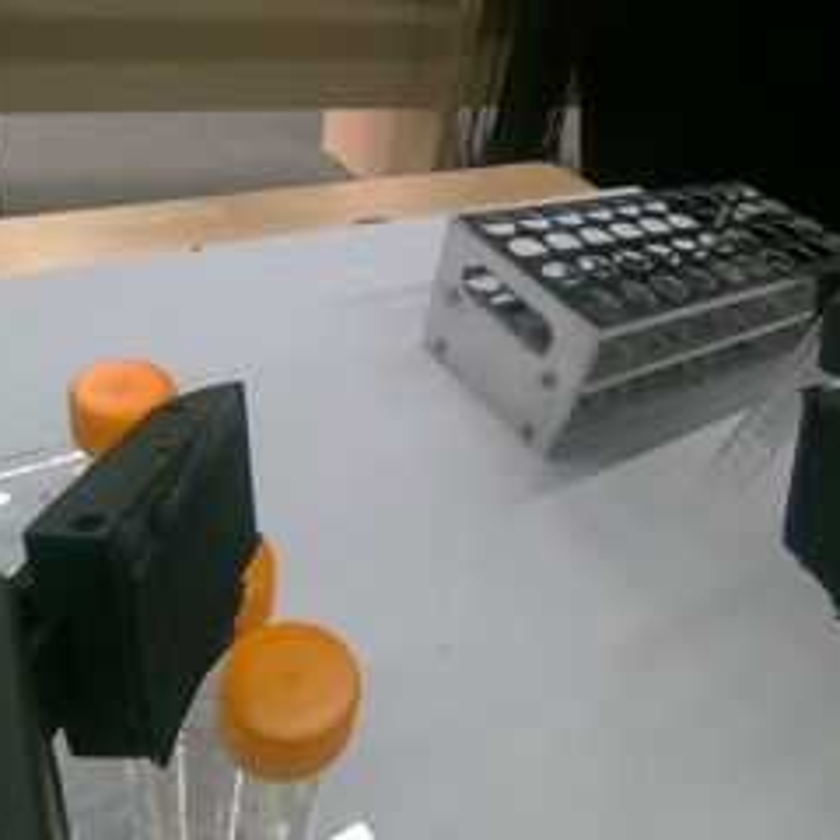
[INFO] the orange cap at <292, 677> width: 2 cm.
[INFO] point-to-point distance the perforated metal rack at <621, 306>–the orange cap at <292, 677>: 25 cm.
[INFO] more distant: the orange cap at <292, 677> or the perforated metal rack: The perforated metal rack.
